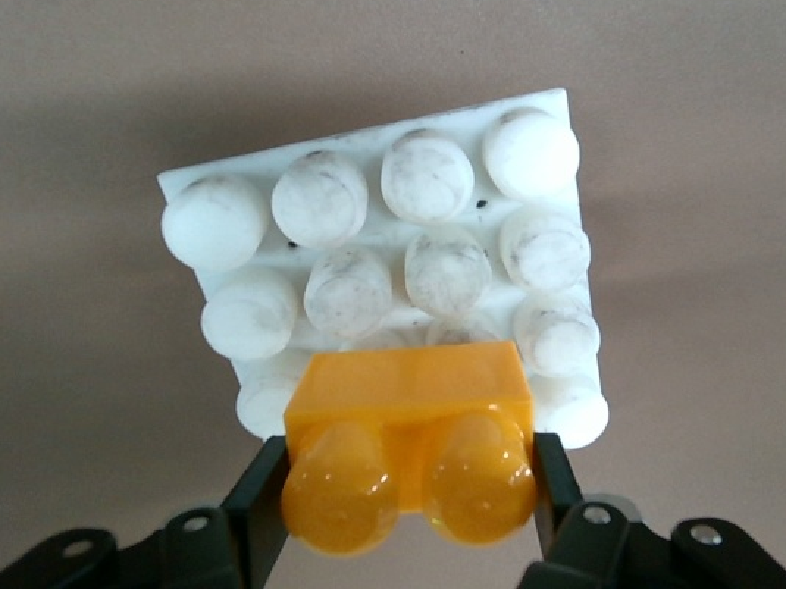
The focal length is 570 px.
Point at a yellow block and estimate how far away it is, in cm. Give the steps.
Pixel: (395, 431)
Opposite edges: (399, 350), (410, 509)
Size in pixels = sqrt((410 - 399)^2 + (509 - 350)^2) = 159 px
Real size: about 4.1 cm
Depth = focal length * real size / size in pixels = 570 * 4.1 / 159 = 14.7 cm
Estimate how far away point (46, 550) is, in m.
0.101
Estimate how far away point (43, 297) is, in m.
0.182
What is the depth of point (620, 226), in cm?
19.8
